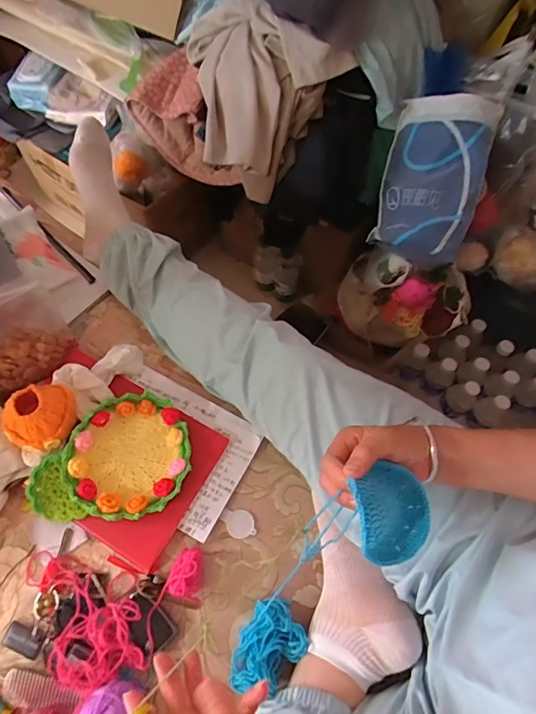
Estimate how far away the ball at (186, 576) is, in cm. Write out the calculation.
Opposite edges: (193, 547), (179, 599)
Physical size ~ 6.0 cm
Size in the image = sqrt((193 - 179)**2 + (599 - 547)**2) = 54 px
Focal length ~ 450 px
Depth = focal length * physical size / size in the image = 450 * 6.0 / 54 = 50.0 cm
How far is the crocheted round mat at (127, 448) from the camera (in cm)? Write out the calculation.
Opposite edges: (127, 394), (127, 520)
Physical size ~ 15.0 cm
Size in the image = 520 - 394 = 126 px
Depth = focal length * physical size / size in the image = 450 * 15.0 / 126 = 53.6 cm
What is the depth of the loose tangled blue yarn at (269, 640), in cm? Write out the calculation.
Opposite edges: (288, 604), (235, 692)
Physical size ~ 10.8 cm
Size in the image = sqrt((288 - 235)**2 + (692 - 604)**2) = 103 px
Depth = focal length * physical size / size in the image = 450 * 10.8 / 103 = 47.2 cm
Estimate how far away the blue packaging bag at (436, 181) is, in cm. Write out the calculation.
Opposite edges: (459, 92), (413, 266)
Physical size ~ 31.4 cm
Size in the image = sqrt((459 - 413)**2 + (266 - 92)**2) = 180 px
Depth = focal length * physical size / size in the image = 450 * 31.4 / 180 = 78.5 cm
